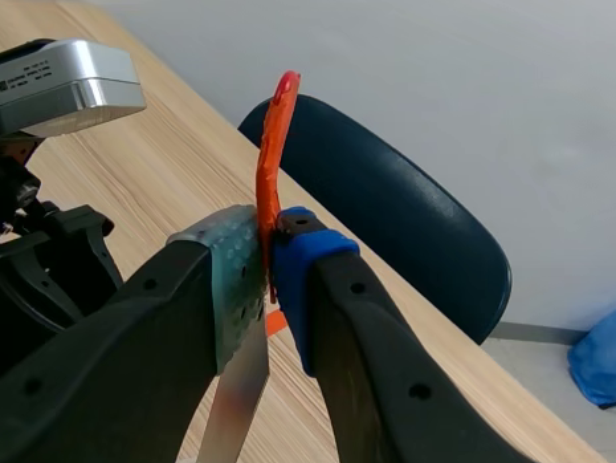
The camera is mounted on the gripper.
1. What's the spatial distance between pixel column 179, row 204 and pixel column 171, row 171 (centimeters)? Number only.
5.8
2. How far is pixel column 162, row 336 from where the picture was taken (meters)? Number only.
0.085
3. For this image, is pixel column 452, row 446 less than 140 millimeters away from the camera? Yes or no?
yes
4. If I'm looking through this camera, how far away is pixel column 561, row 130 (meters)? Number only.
1.179
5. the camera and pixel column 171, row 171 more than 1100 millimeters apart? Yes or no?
no
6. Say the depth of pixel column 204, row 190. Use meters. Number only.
0.602
